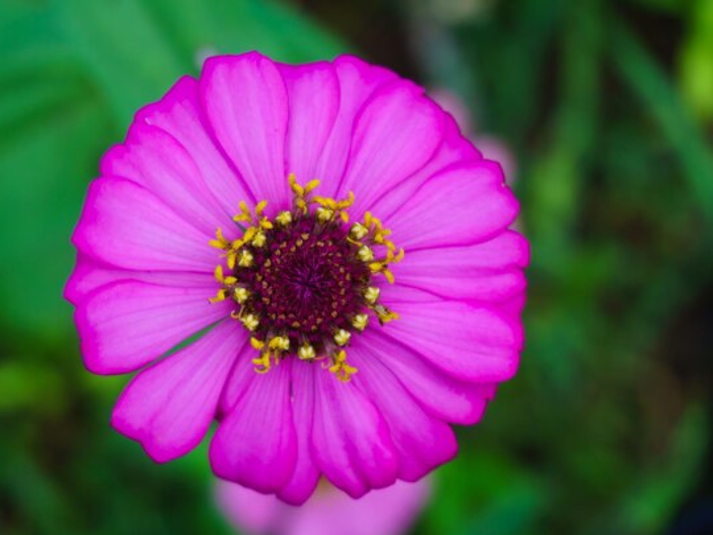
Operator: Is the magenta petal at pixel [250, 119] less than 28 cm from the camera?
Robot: yes
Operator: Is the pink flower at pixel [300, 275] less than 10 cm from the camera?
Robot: no
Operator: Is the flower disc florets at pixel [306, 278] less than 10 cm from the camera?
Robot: no
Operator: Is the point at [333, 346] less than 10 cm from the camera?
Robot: no
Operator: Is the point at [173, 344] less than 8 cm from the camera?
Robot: no
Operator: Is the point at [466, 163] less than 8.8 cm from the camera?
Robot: no
